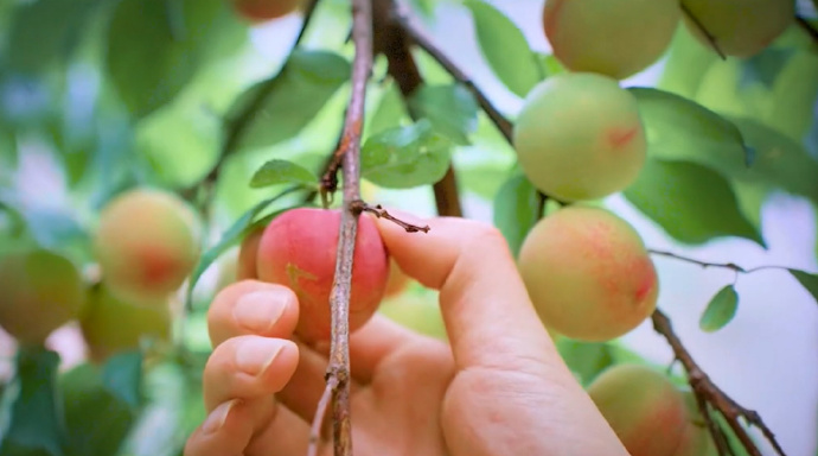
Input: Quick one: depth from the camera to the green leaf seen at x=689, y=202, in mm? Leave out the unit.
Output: 333
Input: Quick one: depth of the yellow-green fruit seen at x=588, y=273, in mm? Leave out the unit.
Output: 298
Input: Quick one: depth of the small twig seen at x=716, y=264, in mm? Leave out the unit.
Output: 320
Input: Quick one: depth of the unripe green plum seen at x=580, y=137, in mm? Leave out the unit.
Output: 299
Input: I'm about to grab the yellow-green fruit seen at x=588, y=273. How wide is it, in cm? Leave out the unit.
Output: 4.3
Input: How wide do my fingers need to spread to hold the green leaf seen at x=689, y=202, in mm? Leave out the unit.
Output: 25
